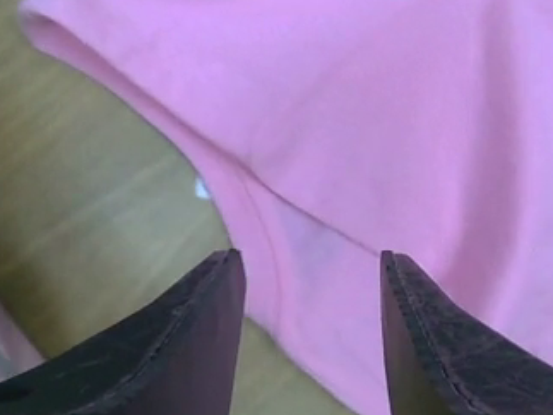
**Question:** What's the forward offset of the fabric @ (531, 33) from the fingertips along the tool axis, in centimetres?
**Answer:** 16.6 cm along the approach axis.

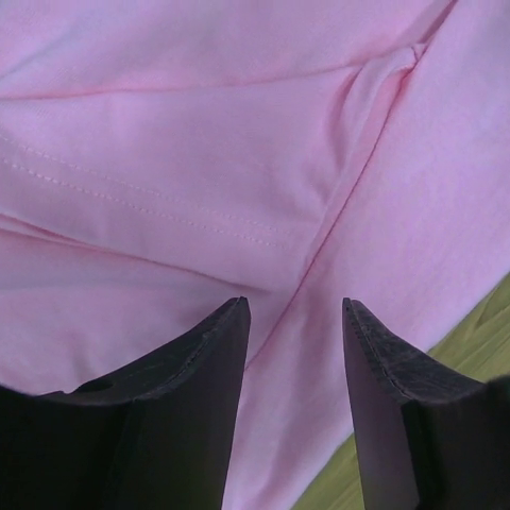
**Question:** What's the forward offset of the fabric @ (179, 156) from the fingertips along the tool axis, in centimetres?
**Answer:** 3.7 cm along the approach axis.

